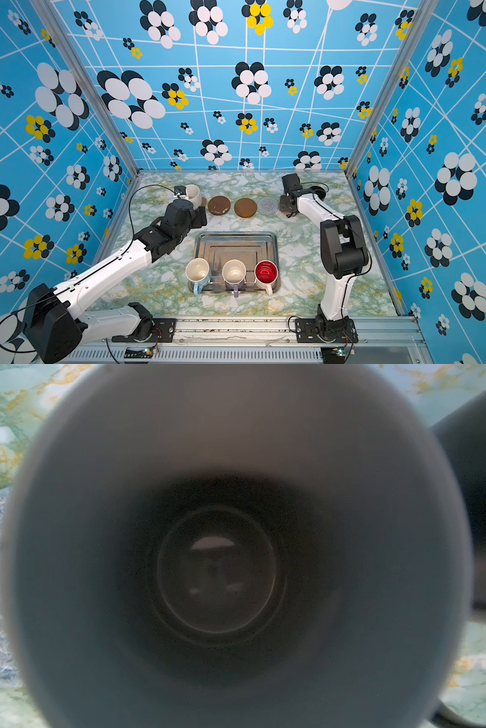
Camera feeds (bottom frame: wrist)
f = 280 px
Looking at the spot at pixel x=40, y=394 and the spot at pixel x=458, y=460, what sits nearer the lens is the spot at pixel x=458, y=460.
Looking through the camera, the spot at pixel x=72, y=379 is about 16cm away.
The z-distance from the camera to the spot at pixel x=23, y=388 is 16cm.
The 3D distance between the spot at pixel x=479, y=645 and the spot at pixel x=48, y=397 comes to 30cm.
Looking through the camera, the spot at pixel x=48, y=397 is about 16cm away.
The estimated depth of the spot at pixel x=417, y=390 from the camera is 20cm.
From where the picture was taken, the spot at pixel x=479, y=645 is about 19cm away.
